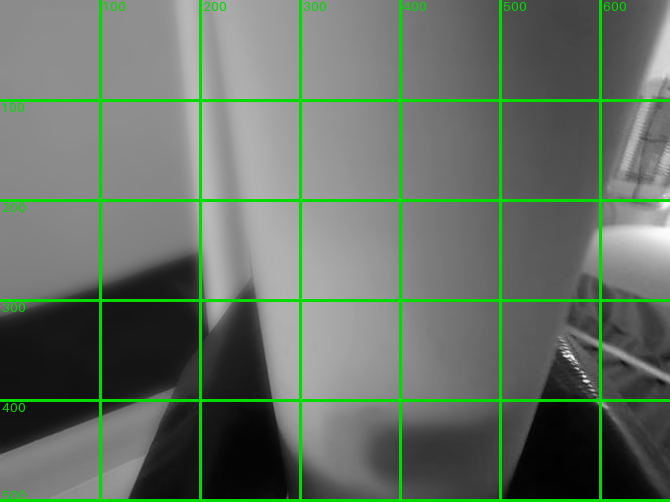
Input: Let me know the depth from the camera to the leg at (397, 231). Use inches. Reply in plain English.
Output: That's 1.9 inches.
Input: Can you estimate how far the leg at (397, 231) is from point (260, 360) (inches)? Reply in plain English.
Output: Estimated: 1.1 inches.
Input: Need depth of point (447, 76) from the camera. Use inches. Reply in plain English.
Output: The depth is 1.6 inches.
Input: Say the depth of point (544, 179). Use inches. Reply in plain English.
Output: Roughly 1.8 inches from the viewpoint.
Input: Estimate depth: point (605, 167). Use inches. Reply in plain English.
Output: I'd say 1.9 inches.
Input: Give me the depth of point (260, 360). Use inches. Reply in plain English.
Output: The depth is 2.4 inches.
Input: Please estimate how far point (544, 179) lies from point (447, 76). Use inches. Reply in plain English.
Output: ~0.6 inches
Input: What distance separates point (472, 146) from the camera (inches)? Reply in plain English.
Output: Maybe 1.7 inches.
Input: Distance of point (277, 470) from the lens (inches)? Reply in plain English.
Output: Around 2.4 inches.
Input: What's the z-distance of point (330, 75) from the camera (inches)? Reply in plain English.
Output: It's about 1.7 inches away.
